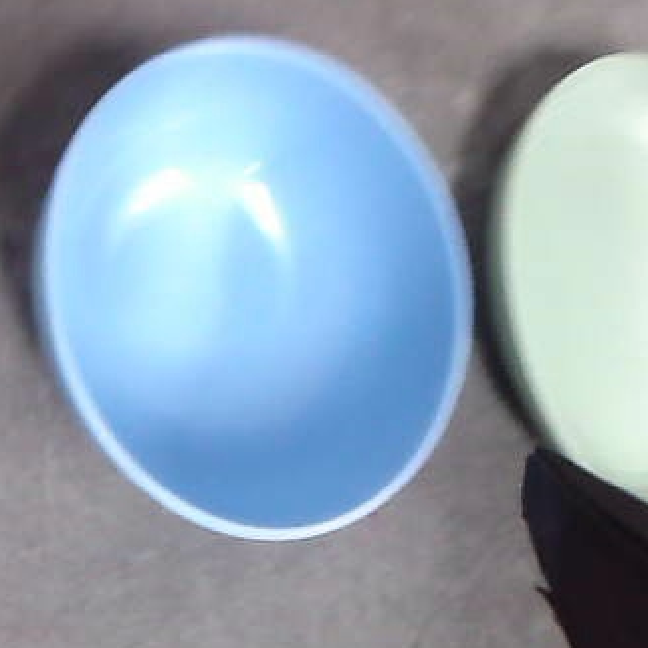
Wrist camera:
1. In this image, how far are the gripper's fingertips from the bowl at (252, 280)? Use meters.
0.176 m
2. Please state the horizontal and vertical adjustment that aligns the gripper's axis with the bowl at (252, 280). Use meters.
right by 0.018 m, down by 0.038 m
